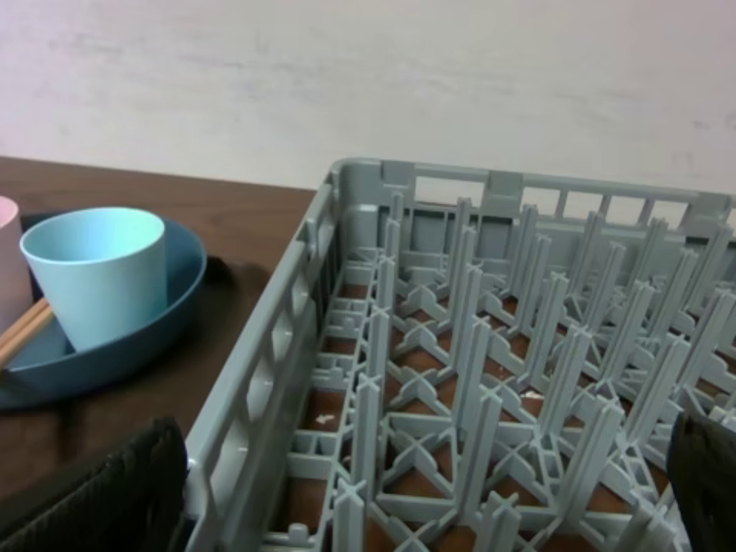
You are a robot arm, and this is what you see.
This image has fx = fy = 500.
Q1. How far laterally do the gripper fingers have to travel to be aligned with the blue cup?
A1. Around 21.5 cm left.

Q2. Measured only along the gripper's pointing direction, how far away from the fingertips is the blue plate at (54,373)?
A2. The blue plate is 14.7 cm ahead.

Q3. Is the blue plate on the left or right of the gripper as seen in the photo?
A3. left

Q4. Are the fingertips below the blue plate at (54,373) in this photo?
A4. Yes.

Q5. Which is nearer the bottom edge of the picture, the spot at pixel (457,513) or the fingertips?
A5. The spot at pixel (457,513) is nearer the bottom of the picture than the fingertips.

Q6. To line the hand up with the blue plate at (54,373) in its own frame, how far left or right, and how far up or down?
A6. Shift 19.7 cm left and 8.9 cm down.

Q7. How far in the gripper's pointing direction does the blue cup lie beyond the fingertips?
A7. Roughly 23.2 cm.

